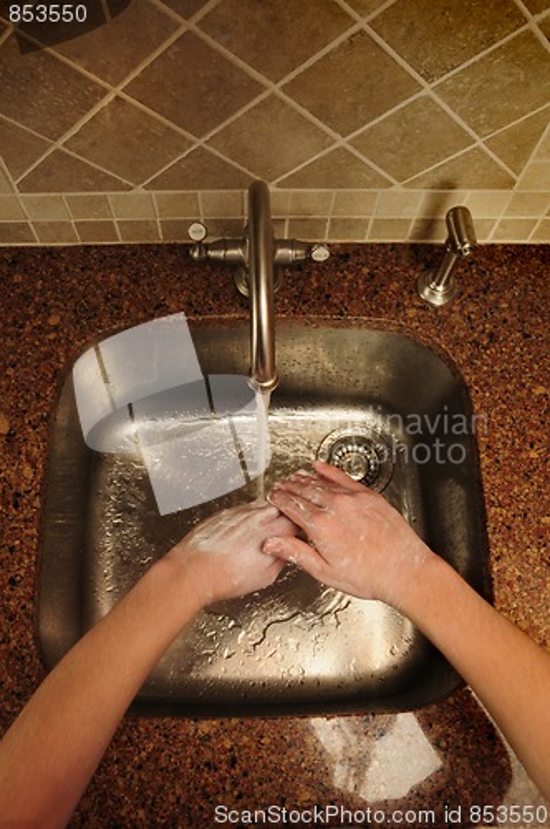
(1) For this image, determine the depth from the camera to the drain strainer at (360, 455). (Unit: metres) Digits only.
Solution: 1.099
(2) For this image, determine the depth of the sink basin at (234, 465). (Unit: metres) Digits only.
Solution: 1.097
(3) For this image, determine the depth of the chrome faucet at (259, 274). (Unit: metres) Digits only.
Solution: 0.784
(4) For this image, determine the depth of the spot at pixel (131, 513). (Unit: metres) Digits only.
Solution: 1.058
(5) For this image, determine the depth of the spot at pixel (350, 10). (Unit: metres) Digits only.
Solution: 0.763
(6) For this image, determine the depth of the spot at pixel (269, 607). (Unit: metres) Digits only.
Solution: 1.014
